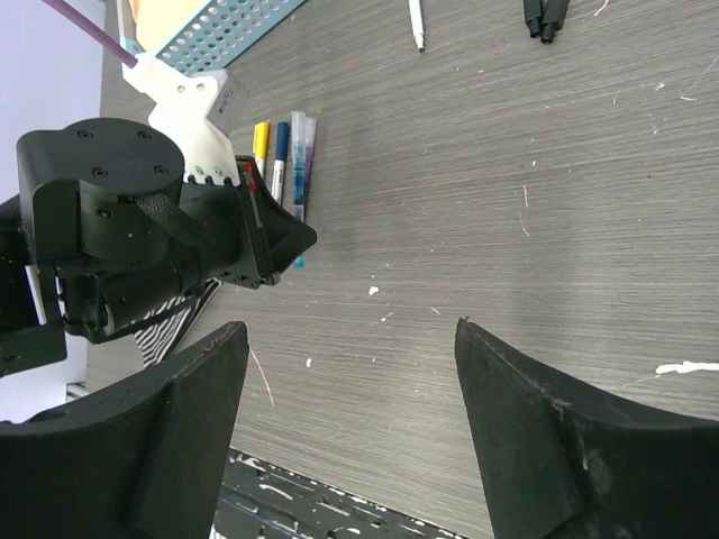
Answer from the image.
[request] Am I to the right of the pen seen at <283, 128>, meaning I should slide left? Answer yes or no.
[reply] yes
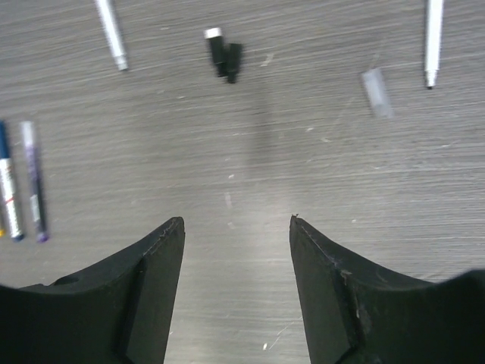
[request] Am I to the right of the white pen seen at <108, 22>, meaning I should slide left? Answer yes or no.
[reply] yes
